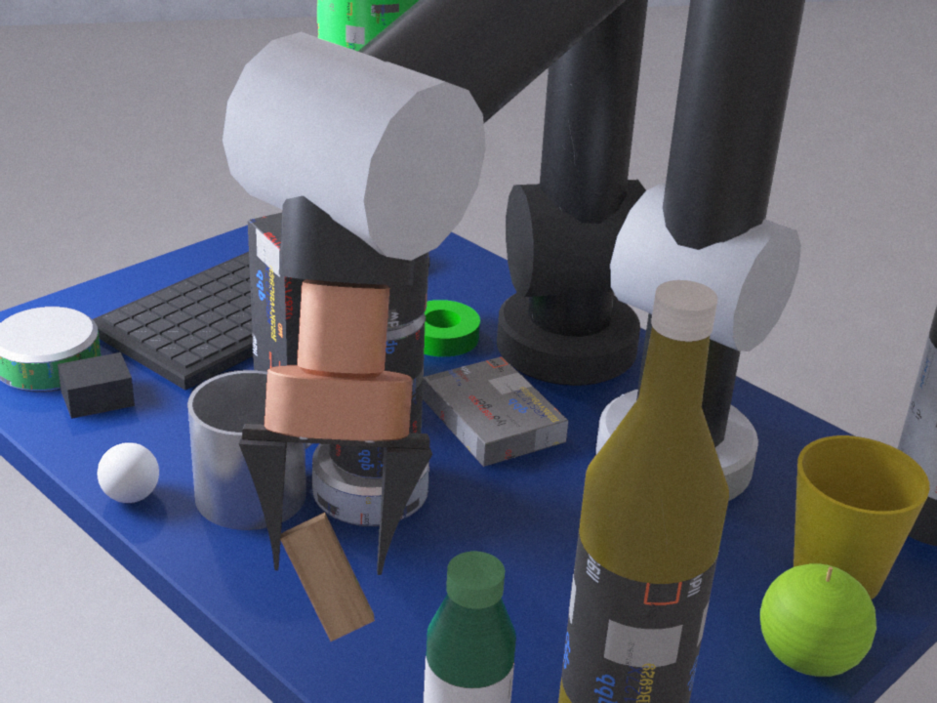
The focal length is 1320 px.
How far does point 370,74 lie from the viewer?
0.646m

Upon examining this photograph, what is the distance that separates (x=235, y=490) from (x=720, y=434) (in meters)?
0.359

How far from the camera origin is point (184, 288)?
3.909ft

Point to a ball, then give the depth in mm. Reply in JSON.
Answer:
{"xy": [128, 473], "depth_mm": 932}

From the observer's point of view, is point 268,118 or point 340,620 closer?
point 268,118

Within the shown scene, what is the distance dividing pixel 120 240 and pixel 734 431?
1.830m

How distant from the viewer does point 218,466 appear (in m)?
0.912

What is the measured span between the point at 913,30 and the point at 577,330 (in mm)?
3258

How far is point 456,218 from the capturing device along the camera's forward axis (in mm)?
694

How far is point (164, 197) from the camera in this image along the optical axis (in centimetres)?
276.0

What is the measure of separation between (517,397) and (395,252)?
41.2cm

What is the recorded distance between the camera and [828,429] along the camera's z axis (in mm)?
1082

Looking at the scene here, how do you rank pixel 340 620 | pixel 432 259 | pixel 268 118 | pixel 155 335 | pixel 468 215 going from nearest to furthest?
pixel 268 118
pixel 340 620
pixel 155 335
pixel 432 259
pixel 468 215

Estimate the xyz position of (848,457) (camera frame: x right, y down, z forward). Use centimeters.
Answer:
(26.5, 7.4, 92.1)

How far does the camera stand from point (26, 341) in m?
1.070

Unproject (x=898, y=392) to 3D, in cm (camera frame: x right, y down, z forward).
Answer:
(73.5, 6.9, 226.1)

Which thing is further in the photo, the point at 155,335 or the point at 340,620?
the point at 155,335

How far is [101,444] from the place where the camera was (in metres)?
1.015
